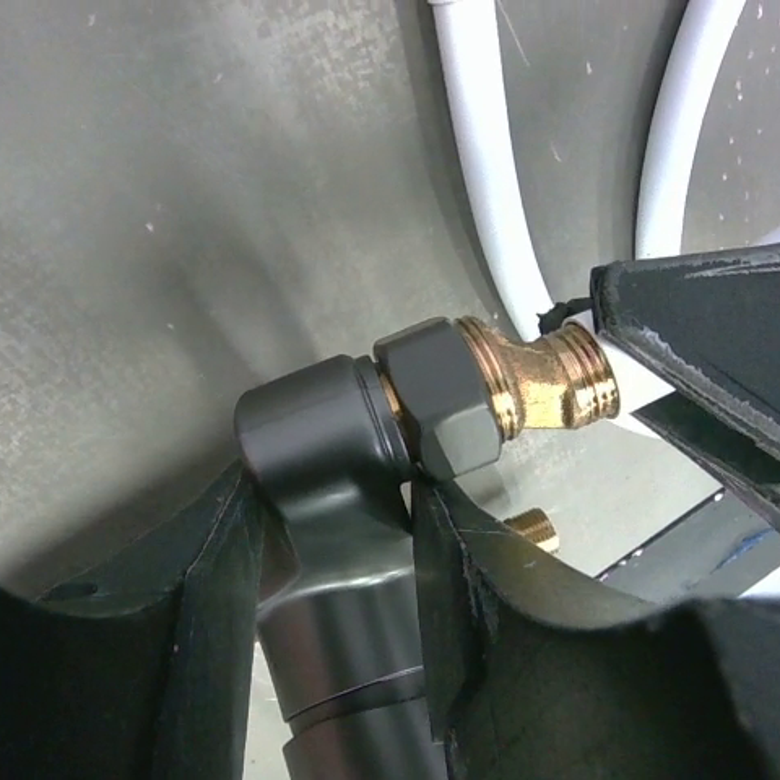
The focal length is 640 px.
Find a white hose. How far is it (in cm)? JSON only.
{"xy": [707, 25], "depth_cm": 17.6}
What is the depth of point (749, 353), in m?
0.11
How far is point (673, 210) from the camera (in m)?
0.20
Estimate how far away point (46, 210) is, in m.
0.15
